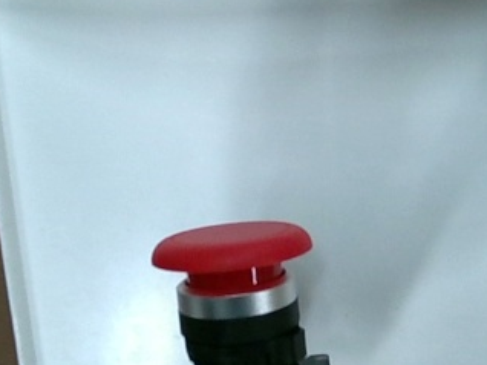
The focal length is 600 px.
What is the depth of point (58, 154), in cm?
20.2
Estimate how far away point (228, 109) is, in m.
0.197
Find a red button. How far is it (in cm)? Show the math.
Location: (227, 258)
Edge pixels: (159, 267), (309, 249)
Span in the image = sqrt((309 - 159)^2 + (267 - 249)^2) = 151 px
True span: about 3.8 cm
Depth = focal length * true span / span in the image = 600 * 3.8 / 151 = 15.1 cm
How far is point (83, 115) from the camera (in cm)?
20.0
